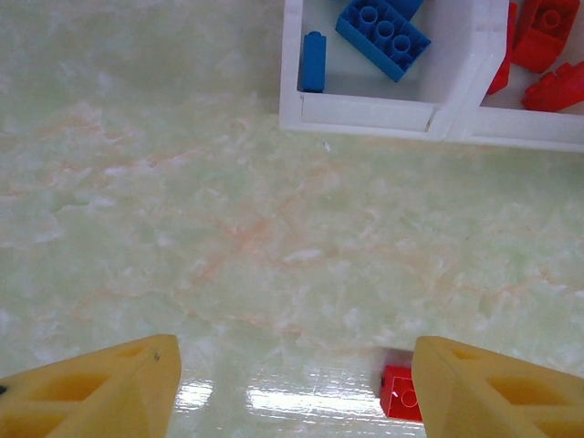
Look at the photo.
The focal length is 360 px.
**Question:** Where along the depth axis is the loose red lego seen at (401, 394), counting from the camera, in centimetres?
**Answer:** Around 26.4 centimetres.

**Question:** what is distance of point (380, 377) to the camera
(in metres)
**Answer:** That's 0.284 metres.

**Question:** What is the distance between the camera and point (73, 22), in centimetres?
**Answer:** It's about 27.5 centimetres away.

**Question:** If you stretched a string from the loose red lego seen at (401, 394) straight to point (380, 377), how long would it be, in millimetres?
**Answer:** Roughly 23 millimetres.

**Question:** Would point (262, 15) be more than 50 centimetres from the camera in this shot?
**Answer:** no

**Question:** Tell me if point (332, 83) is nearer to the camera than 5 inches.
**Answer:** no

